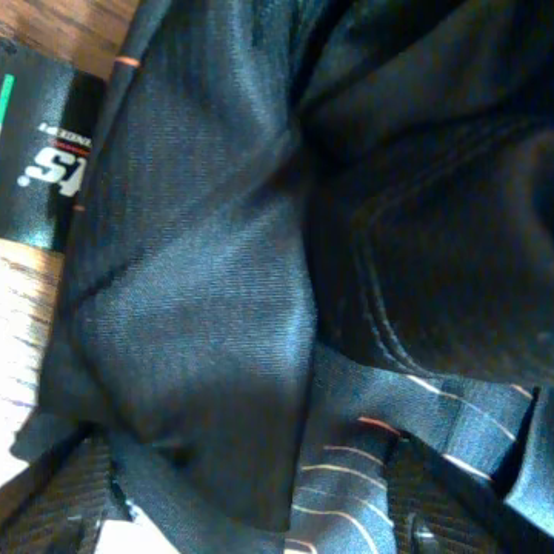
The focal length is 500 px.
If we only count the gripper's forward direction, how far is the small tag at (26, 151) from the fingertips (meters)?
0.013 meters
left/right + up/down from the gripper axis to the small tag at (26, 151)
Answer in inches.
left: 1.4 inches; up: 2.2 inches
